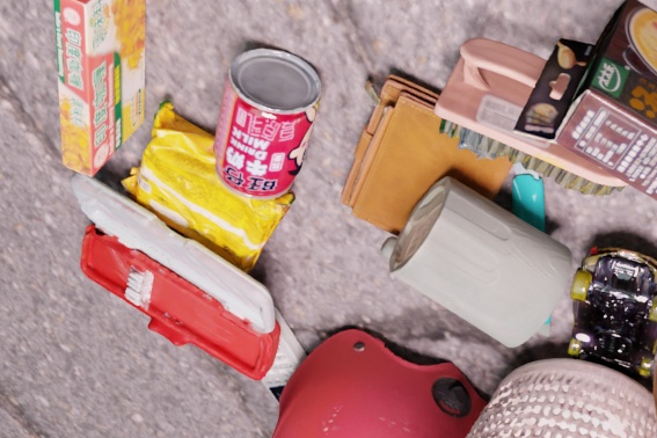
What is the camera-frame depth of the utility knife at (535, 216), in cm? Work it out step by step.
Opposite edges: (535, 172), (544, 330)
Actual size across the view ~ 11.8 cm
Apparent size = sqrt((544 - 535)**2 + (330 - 172)**2) = 158 px
Focal length ~ 1060 px
Depth = focal length * actual size / apparent size = 1060 * 11.8 / 158 = 79.2 cm
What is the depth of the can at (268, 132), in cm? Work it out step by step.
Opposite edges: (282, 50), (251, 198)
Actual size across the view ~ 10.9 cm
Apparent size = sqrt((282 - 251)**2 + (198 - 50)**2) = 151 px
Depth = focal length * actual size / apparent size = 1060 * 10.9 / 151 = 76.5 cm
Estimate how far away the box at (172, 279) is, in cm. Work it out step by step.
Opposite edges: (79, 207), (302, 348)
Actual size across the view ~ 22.6 cm
Apparent size = sqrt((302 - 79)**2 + (348 - 207)**2) = 264 px
Depth = focal length * actual size / apparent size = 1060 * 22.6 / 264 = 90.7 cm
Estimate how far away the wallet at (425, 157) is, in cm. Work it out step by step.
Opposite edges: (377, 90), (493, 199)
Actual size across the view ~ 11.5 cm
Apparent size = sqrt((493 - 377)**2 + (199 - 90)**2) = 159 px
Depth = focal length * actual size / apparent size = 1060 * 11.5 / 159 = 76.7 cm
